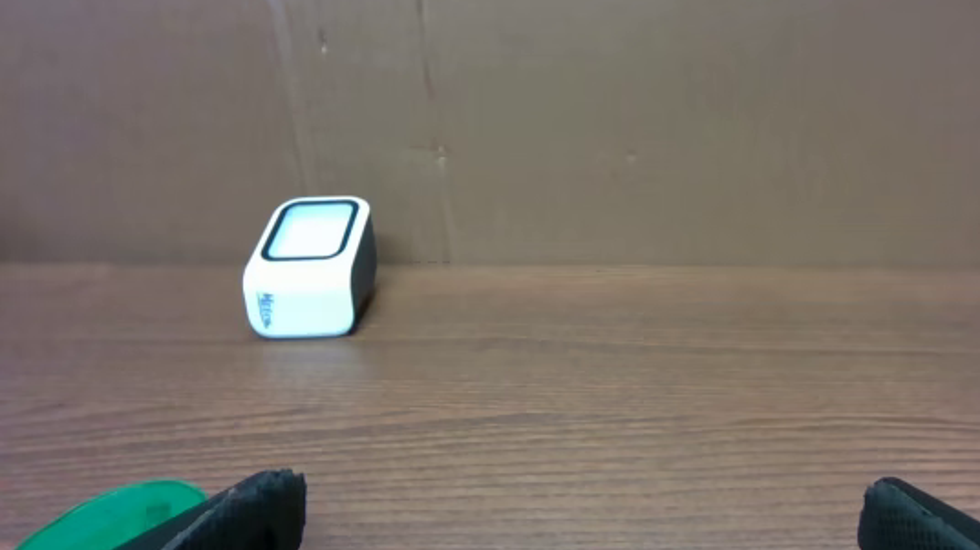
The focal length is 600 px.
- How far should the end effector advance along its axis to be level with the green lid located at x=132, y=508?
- 0.10 m
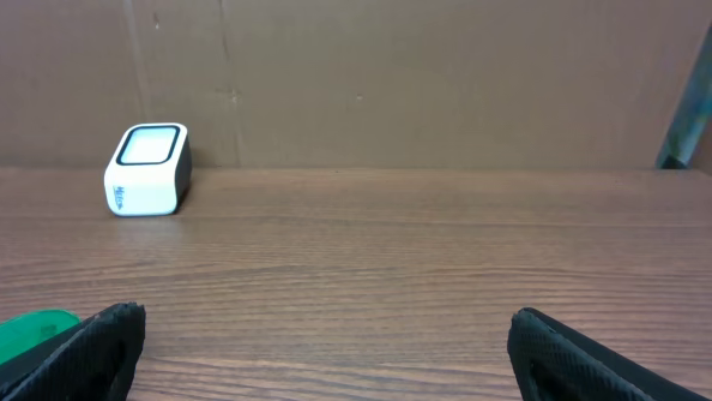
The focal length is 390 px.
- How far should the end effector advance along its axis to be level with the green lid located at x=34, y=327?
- 0.10 m
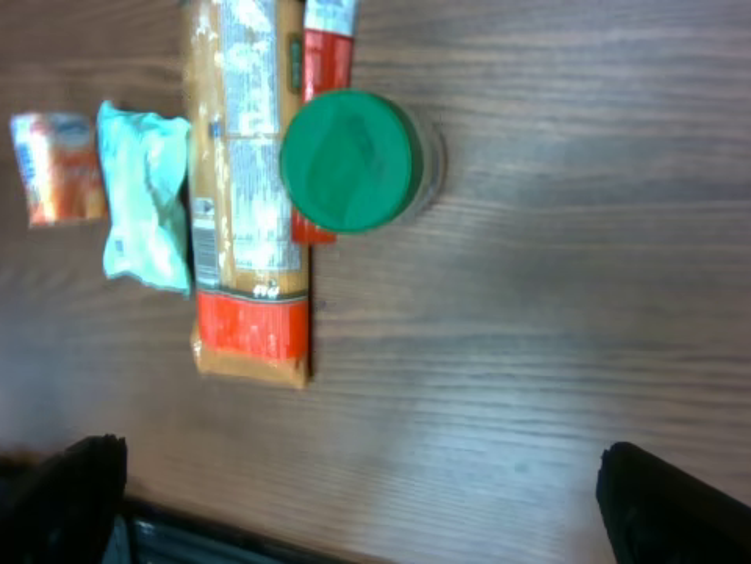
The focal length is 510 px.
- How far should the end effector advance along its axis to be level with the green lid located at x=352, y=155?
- 0.16 m
